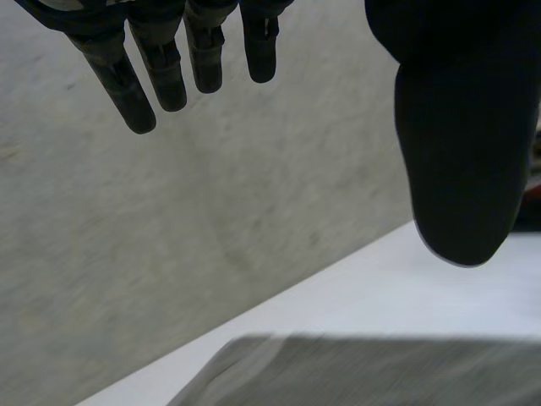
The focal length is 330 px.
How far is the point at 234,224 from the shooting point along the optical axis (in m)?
0.656

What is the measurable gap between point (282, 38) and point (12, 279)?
680 millimetres

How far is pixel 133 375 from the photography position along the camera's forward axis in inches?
21.57

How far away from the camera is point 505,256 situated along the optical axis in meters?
0.480

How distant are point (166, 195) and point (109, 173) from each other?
0.101m

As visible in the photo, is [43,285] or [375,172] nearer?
[43,285]

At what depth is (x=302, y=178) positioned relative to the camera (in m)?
0.728

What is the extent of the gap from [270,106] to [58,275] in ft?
1.643

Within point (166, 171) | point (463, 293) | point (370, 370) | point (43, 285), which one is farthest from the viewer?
point (166, 171)

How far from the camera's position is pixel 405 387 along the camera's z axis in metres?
0.305

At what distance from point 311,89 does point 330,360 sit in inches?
22.85

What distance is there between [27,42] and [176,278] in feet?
1.500

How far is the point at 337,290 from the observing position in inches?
23.17

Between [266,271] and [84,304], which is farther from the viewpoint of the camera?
[266,271]

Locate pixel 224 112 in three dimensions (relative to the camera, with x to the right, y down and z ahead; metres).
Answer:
(-0.094, -0.187, 0.662)

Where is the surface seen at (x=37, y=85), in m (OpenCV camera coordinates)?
(-0.377, -0.195, 0.530)

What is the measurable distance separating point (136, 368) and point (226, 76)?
0.568 m

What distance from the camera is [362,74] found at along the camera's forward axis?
2.697 feet

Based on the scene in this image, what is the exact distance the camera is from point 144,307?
1.889ft

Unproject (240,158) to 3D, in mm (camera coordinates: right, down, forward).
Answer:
(-62, -95, 671)

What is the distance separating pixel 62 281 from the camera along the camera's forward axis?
1.726ft

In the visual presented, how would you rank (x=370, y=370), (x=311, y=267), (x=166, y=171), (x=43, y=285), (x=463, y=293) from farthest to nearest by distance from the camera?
(x=311, y=267)
(x=166, y=171)
(x=43, y=285)
(x=463, y=293)
(x=370, y=370)

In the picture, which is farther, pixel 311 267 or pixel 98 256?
pixel 311 267
